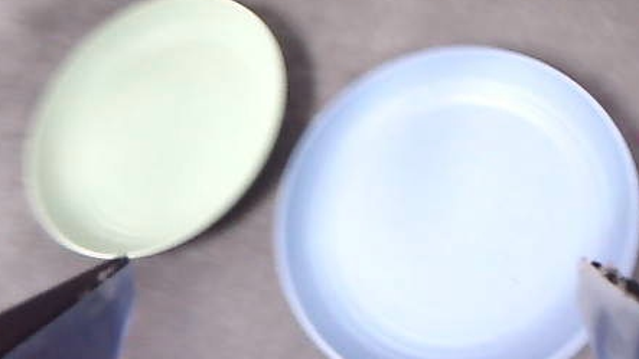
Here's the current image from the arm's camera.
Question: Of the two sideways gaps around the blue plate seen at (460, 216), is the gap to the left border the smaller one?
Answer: No.

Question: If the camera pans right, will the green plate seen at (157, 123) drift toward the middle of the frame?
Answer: No.

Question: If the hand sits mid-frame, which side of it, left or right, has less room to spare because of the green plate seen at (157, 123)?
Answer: Left.

